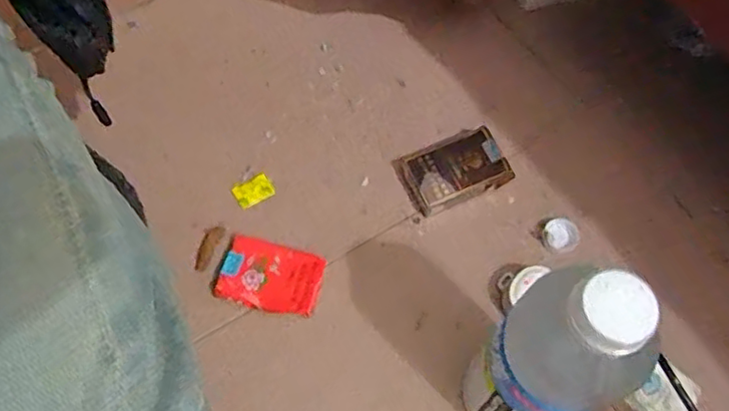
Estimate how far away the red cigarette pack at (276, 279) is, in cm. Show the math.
Edge pixels: (220, 263), (319, 291)
Actual size ≈ 9.2 cm
Apparent size = √((319 - 220)² + (291 - 263)²) = 103 px
Focal length ≈ 620 px
Depth = focal length × actual size / apparent size = 620 × 9.2 / 103 = 55.4 cm
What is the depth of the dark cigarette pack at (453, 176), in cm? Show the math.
Edge pixels: (404, 189), (500, 149)
Actual size ≈ 10.2 cm
Apparent size = √((500 - 404)² + (189 - 149)²) = 104 px
Depth = focal length × actual size / apparent size = 620 × 10.2 / 104 = 60.8 cm
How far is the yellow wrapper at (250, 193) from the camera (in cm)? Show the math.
Edge pixels: (235, 199), (272, 181)
Actual size ≈ 4.0 cm
Apparent size = √((272 - 235)² + (199 - 181)²) = 41 px
Depth = focal length × actual size / apparent size = 620 × 4.0 / 41 = 60.5 cm
